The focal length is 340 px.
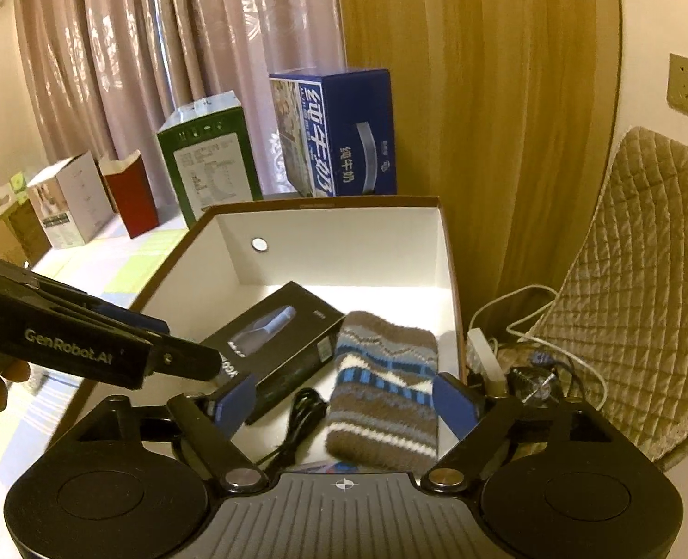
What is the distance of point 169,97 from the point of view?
45.89 inches

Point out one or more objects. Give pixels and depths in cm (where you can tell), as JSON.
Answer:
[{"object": "black coiled cable", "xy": [298, 414]}, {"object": "green carton", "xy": [207, 159], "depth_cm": 42.6}, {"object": "power strip", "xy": [484, 354], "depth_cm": 58.4}, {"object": "black product box", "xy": [276, 339], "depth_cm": 28.8}, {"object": "quilted cushion", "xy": [631, 288], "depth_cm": 38.3}, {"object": "blue milk carton", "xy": [340, 132], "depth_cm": 37.7}]

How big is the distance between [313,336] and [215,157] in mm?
297

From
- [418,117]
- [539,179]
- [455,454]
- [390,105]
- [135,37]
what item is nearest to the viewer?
[455,454]

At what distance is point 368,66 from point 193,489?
0.554m

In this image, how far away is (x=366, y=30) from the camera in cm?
42.3

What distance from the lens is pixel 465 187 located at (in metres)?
0.575

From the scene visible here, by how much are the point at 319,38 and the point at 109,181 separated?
977 mm

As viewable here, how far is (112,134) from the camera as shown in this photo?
1249 millimetres

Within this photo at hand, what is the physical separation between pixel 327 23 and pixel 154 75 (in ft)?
2.430

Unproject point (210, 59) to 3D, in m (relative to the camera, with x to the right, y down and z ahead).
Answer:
(-0.519, -0.868, 1.085)

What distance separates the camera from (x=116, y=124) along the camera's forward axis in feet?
4.011

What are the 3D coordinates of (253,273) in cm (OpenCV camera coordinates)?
(-10.6, -0.8, 39.9)

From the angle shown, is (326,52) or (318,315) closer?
(318,315)

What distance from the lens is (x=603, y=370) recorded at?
0.428 metres

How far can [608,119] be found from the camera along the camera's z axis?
17.51 inches

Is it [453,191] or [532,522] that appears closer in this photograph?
[532,522]

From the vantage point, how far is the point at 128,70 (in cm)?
108.1
